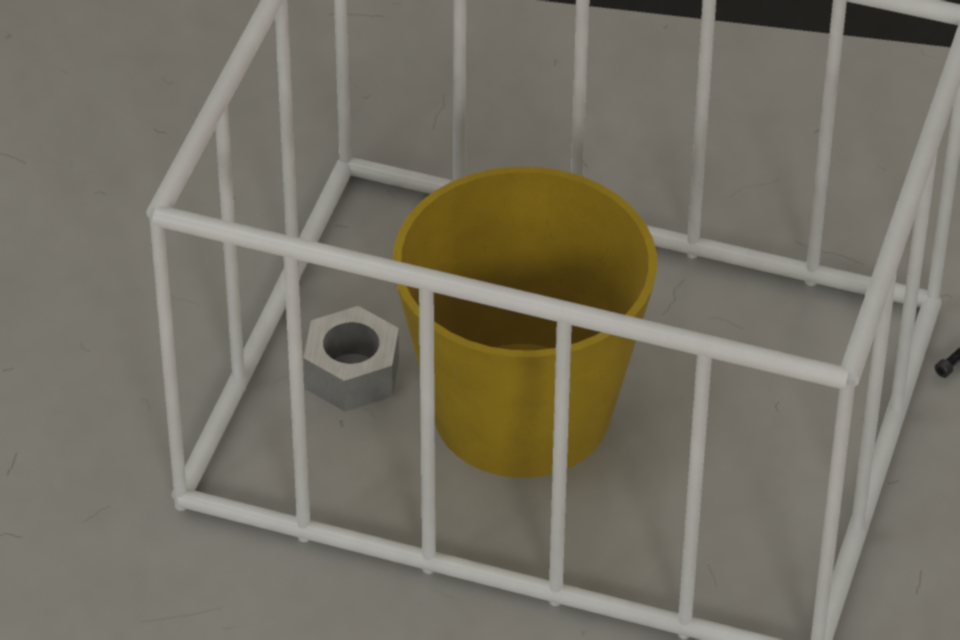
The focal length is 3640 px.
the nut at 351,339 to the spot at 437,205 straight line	7 centimeters.
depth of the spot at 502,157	140 centimeters.
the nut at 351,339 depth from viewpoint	132 centimeters.
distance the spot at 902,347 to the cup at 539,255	13 centimeters.
